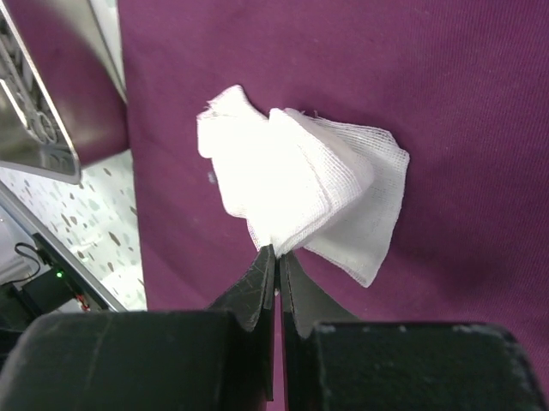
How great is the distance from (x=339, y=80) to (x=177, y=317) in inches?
4.22

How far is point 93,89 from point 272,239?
14.9cm

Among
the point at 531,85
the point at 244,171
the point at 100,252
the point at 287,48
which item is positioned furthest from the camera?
the point at 100,252

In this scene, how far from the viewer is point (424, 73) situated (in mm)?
102

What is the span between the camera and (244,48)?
0.449 feet

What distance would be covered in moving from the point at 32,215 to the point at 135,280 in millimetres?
323

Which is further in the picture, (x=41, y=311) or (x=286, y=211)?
(x=41, y=311)

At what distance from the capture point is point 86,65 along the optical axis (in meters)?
0.192

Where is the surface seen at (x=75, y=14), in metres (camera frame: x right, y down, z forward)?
(-0.114, -0.108, 0.184)

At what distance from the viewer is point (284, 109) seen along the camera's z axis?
140 millimetres

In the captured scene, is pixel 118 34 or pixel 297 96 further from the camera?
pixel 118 34

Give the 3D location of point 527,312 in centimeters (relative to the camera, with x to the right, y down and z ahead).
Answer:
(8.7, 3.6, 11.8)

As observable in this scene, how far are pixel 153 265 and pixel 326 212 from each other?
0.249 meters

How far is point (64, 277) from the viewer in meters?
0.552

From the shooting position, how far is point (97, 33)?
0.645 feet

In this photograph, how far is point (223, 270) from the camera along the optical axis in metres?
0.239

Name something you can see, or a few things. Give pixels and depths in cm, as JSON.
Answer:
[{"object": "white gauze square", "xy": [300, 180], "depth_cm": 12.2}]

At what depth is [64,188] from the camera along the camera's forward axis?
0.383 meters
